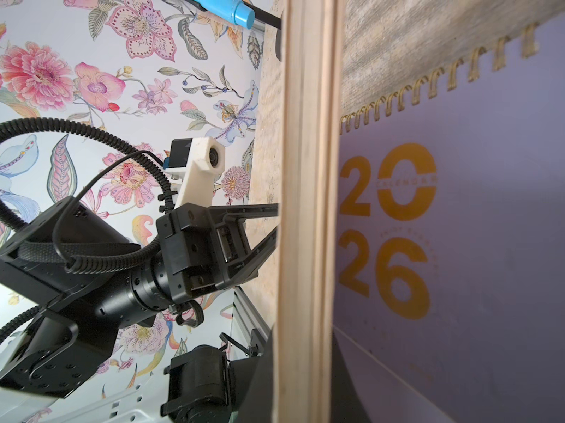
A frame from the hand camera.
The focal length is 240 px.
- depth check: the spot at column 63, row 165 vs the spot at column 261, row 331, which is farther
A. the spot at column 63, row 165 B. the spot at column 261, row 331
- A.
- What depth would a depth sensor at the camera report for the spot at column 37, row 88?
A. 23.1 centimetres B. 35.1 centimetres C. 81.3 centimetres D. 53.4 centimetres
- D.
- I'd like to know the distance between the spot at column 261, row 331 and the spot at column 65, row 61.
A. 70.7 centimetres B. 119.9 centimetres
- A.
